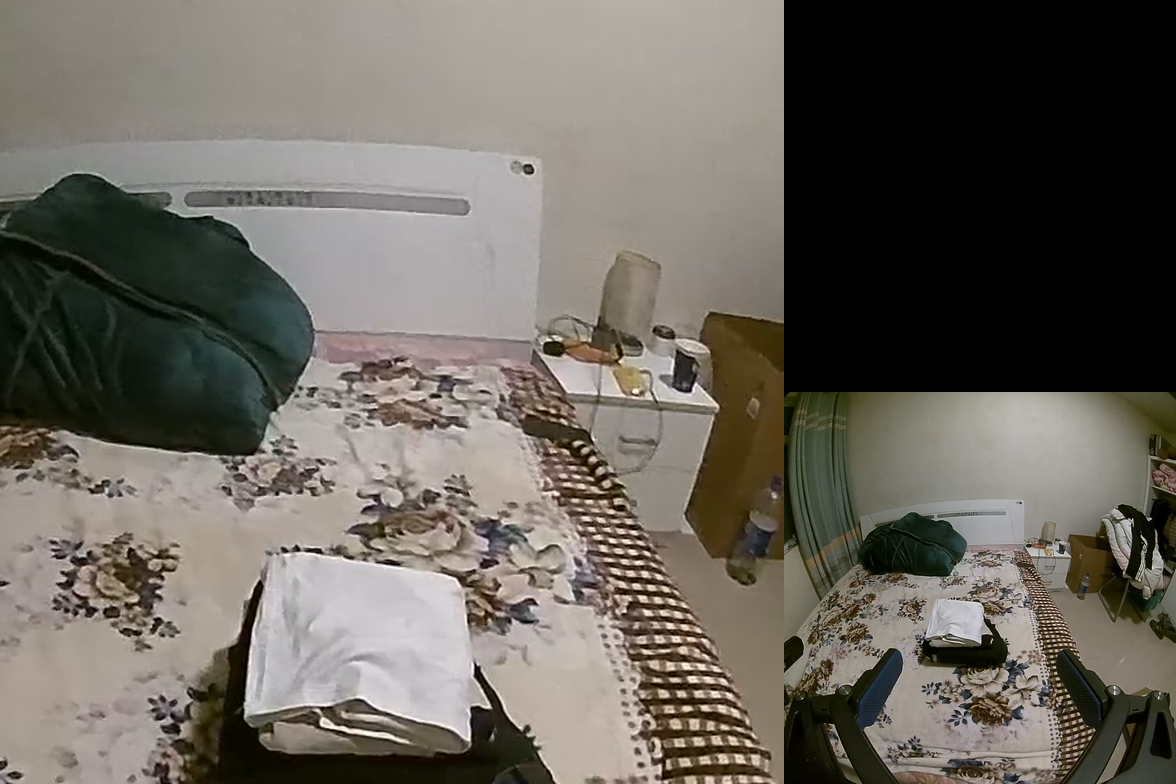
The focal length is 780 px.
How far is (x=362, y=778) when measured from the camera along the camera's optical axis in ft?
2.014

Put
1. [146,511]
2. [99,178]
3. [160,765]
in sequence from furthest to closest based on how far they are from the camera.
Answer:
[99,178]
[146,511]
[160,765]

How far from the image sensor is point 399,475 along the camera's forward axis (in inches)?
48.66

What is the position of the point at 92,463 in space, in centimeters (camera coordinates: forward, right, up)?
(114.3, -46.4, -10.6)

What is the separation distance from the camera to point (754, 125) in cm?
180.4

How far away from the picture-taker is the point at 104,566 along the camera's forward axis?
93.3 cm

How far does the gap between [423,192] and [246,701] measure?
1348mm

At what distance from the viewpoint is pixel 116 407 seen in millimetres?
1204

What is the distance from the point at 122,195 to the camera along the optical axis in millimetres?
1479

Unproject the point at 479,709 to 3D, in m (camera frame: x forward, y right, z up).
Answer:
(0.675, 0.091, -0.283)

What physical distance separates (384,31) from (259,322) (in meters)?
0.755

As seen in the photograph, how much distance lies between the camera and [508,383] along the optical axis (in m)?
1.617

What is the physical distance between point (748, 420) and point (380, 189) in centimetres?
102.0

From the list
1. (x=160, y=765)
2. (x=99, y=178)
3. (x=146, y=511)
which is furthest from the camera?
(x=99, y=178)

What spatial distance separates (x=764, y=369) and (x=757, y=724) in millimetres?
791

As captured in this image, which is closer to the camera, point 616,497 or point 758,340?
point 616,497

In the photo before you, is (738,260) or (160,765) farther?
(738,260)

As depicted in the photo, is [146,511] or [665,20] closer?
[146,511]

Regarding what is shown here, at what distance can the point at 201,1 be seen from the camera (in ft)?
4.986

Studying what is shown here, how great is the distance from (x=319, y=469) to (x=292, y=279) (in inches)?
24.89

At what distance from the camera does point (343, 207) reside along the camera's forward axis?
5.580 feet

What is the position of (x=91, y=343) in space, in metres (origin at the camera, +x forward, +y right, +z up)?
(1.219, -0.489, 0.090)

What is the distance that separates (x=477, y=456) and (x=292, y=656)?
0.731 meters
